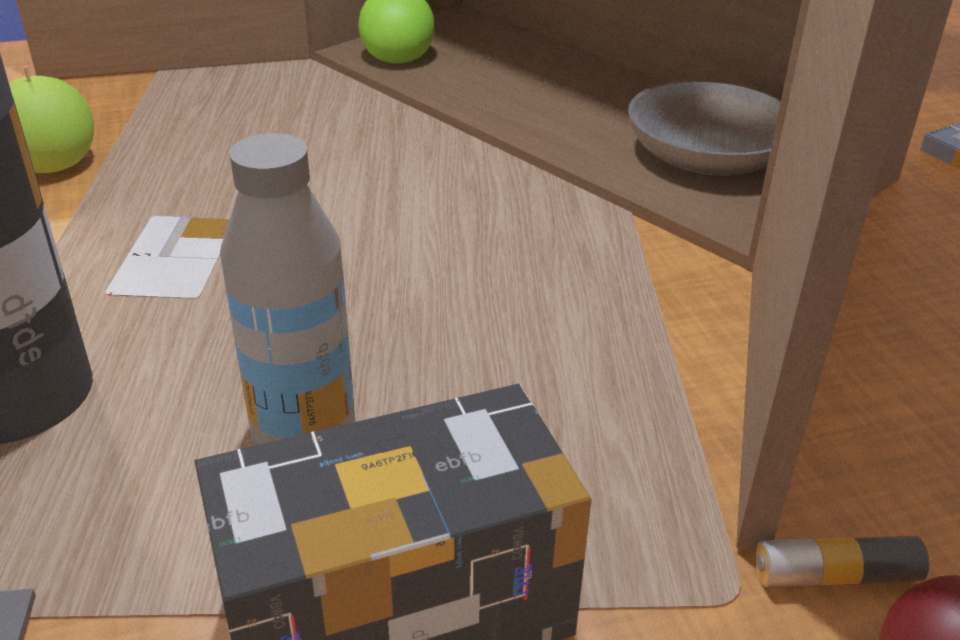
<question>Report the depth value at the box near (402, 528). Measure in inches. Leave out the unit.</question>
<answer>12.8</answer>
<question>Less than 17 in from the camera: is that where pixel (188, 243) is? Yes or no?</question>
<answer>no</answer>
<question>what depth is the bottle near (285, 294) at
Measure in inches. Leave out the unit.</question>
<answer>15.7</answer>
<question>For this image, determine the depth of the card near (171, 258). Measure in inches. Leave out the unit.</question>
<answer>23.2</answer>
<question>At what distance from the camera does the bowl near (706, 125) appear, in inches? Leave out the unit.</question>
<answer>28.1</answer>
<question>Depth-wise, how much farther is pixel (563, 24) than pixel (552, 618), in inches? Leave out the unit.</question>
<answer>18.8</answer>
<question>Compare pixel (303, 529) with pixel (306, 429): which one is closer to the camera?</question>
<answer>pixel (303, 529)</answer>
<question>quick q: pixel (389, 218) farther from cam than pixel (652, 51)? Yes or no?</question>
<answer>no</answer>
